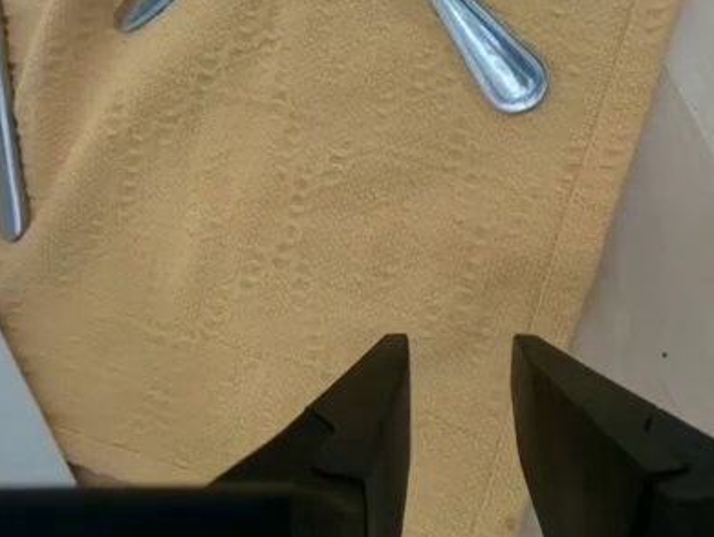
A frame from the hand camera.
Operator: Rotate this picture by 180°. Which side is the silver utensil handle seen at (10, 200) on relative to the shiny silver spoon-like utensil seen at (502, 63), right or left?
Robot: Right
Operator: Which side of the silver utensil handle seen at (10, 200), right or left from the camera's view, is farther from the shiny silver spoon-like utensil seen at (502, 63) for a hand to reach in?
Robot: Left
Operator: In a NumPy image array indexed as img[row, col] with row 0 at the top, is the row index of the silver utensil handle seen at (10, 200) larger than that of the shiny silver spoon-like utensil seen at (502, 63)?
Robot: Yes
